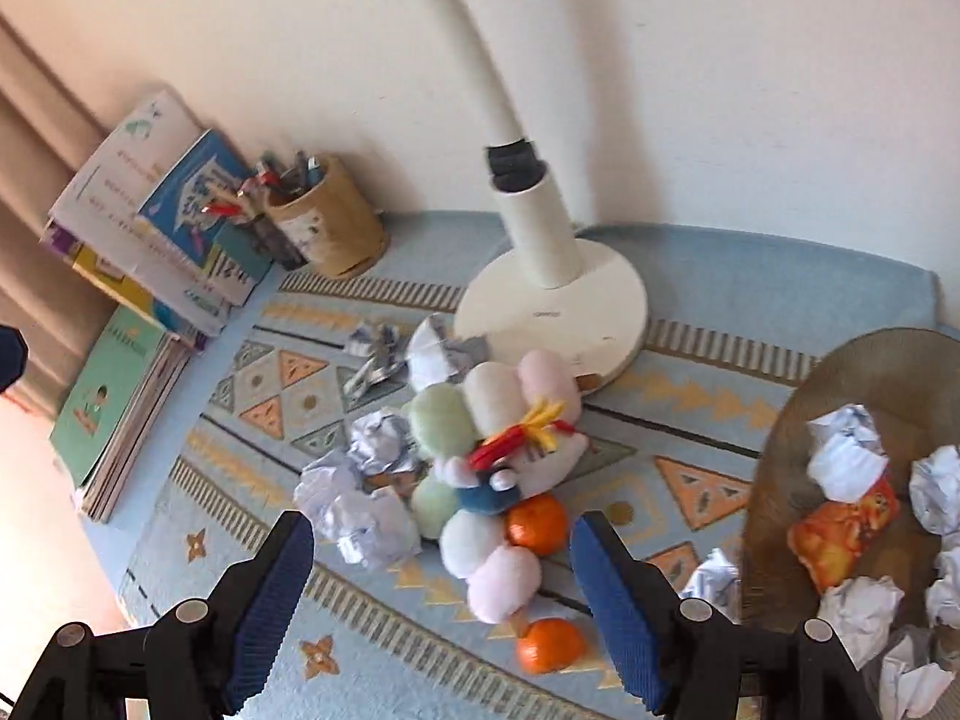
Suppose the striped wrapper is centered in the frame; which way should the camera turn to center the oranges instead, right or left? Right.
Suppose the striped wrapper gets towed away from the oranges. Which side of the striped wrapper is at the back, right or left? Right.
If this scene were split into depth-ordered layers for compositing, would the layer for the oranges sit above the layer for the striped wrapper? Yes.
